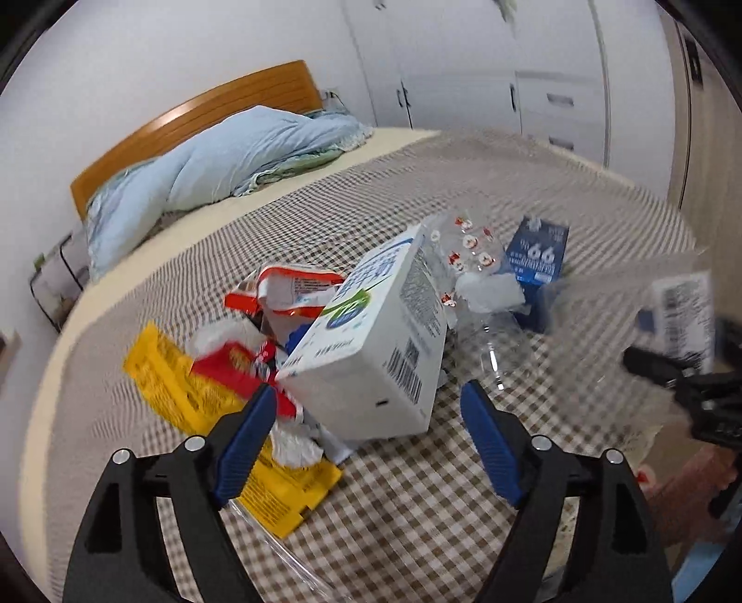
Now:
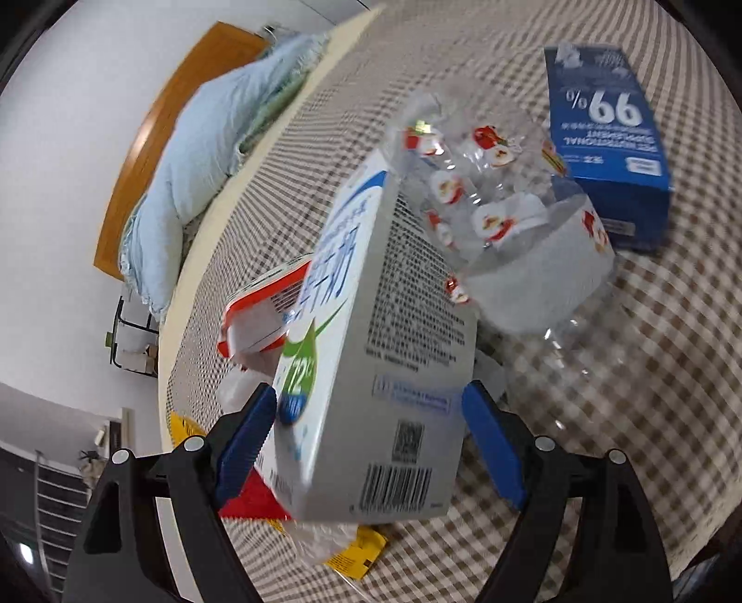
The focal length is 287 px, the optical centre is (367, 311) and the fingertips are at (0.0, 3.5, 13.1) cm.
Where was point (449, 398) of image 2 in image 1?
[430, 353]
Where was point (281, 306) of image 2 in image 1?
[299, 290]
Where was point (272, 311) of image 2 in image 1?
[292, 290]
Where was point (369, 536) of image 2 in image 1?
[325, 470]
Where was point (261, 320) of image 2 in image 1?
[284, 290]
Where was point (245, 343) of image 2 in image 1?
[269, 298]
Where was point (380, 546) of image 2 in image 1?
[327, 487]
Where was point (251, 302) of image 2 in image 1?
[283, 274]
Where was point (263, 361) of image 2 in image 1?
[275, 318]
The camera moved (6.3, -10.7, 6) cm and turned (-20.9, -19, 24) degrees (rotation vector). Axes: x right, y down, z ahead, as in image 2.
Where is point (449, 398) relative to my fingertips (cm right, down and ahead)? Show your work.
Match in image 1: (430, 353)
Lens distortion: small
Corrected for the turn = (430, 353) rotated by (20.9, 19, -24) degrees = (535, 189)
Parallax in y = 189 - 398 = -209 px
Pixels from centre = 189 - 311 = -122 px
Depth = (focal length · move down - pixels from centre · move ahead) / parallax = (287 · (-10.7) - (-122) · 6) / (-209) = (-3070.9 - (-732)) / (-209) = -2338.9 / (-209) = 11.2 cm
Right of the camera ≈ 3.4 cm
Down from the camera ≈ 3.6 cm
From the fingertips = (right, down, depth) - fingertips = (3.4, 3.6, 11.2) - (0.0, 3.5, 13.1) = (3.4, 0.1, -1.9) cm
Between the fingers? maybe
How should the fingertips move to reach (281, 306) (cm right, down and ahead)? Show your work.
Match in image 1: (299, 290)
Lens distortion: small
Corrected for the turn = (299, 290) rotated by (20.9, 19, -24) degrees = (366, 193)
Parallax in y = 193 - 306 = -113 px
Pixels from centre = 193 - 311 = -118 px
Depth = (focal length · move down - pixels from centre · move ahead) / parallax = (287 · (-10.7) - (-118) · 6) / (-113) = (-3070.9 - (-708)) / (-113) = -2362.9 / (-113) = 20.9 cm
Right of the camera ≈ -6.5 cm
Down from the camera ≈ -0.4 cm
From the fingertips = (right, down, depth) - fingertips = (-6.5, -0.4, 20.9) - (0.0, 3.5, 13.1) = (-6.5, -3.9, 7.8) cm
Between the fingers? no
